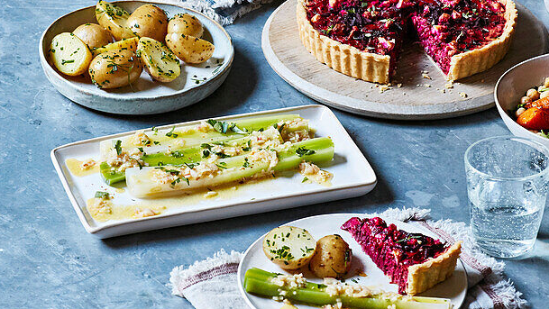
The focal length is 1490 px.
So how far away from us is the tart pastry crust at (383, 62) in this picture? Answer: About 173 cm from the camera.
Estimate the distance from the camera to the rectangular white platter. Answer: The depth is 155 cm.
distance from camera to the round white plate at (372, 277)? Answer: About 146 cm from the camera.
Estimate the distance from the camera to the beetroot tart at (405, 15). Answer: About 182 cm.
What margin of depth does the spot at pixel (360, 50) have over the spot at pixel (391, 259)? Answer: Just about 29 cm.
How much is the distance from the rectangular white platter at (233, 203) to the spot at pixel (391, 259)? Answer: About 19 cm, straight-line.
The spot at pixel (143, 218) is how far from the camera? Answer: The depth is 152 cm.
